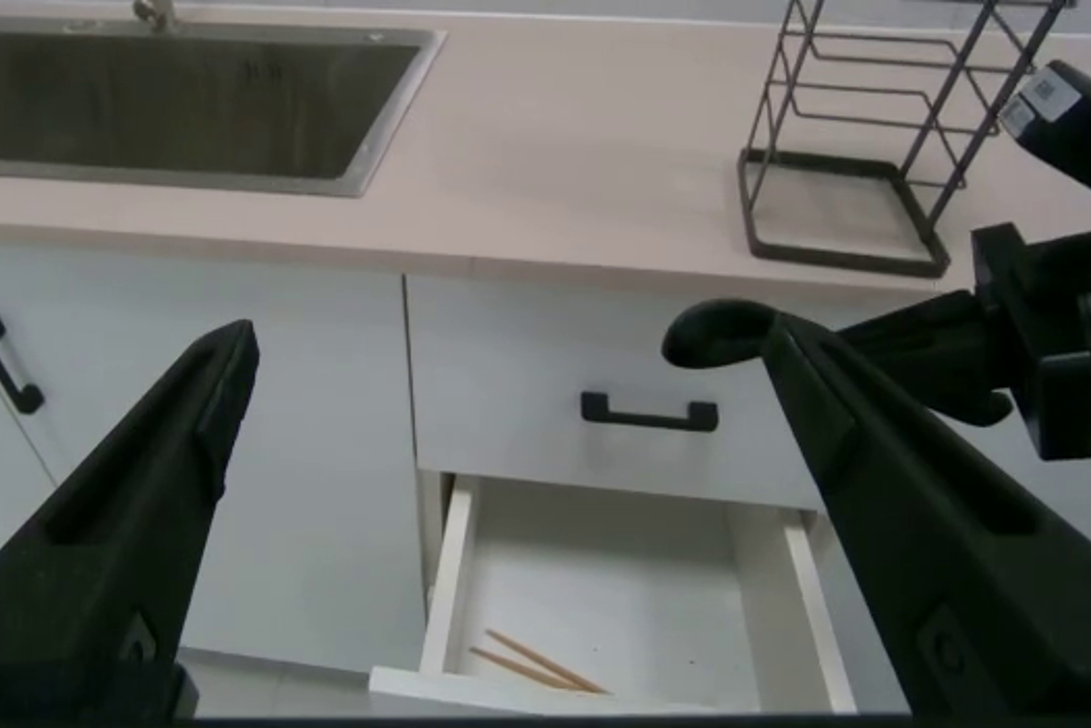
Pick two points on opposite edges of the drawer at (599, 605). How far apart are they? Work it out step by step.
Physical size ≈ 31.5 cm
Opposite edges: (435, 590), (829, 628)
Size in pixels = √((829 - 435)² + (628 - 590)²) = 396 px
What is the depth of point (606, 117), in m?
0.60
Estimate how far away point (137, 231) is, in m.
0.44
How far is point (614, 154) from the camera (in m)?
0.54
